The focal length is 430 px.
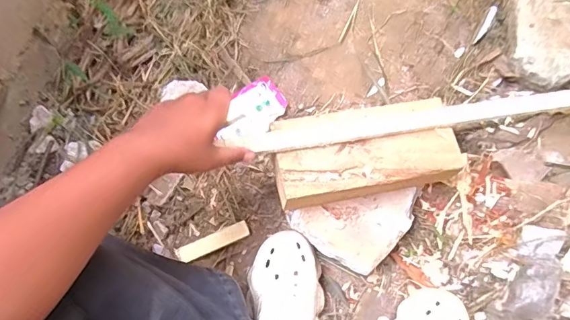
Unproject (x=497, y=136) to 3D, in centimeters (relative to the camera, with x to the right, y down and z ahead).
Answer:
(39.0, -4.2, 79.6)

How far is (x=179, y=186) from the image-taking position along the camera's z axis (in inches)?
28.05

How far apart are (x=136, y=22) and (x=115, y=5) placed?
0.046 m

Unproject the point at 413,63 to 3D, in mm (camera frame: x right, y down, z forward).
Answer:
(234, -177, 795)

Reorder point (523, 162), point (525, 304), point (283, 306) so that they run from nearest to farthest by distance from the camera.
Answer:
point (283, 306), point (525, 304), point (523, 162)

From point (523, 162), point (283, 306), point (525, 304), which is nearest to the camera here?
point (283, 306)

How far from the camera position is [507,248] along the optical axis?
70.7cm

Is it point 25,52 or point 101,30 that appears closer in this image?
point 25,52

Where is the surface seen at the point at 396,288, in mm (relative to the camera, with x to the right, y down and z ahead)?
(176, 203, 687)

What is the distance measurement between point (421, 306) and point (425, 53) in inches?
17.45

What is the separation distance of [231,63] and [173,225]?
315 millimetres

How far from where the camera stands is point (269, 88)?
2.574ft

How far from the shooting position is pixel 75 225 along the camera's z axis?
354 millimetres

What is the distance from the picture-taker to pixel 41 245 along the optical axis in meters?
0.330

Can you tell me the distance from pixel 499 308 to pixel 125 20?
0.805 m

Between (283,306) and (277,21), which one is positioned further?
(277,21)

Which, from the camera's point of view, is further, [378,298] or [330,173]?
[378,298]

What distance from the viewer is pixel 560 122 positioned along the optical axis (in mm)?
794

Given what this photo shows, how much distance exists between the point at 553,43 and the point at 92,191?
793 mm

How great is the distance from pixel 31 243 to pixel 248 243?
1.302 feet

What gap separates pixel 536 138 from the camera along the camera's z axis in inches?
31.13

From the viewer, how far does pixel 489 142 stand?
79.6 cm

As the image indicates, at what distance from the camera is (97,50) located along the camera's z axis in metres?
0.779
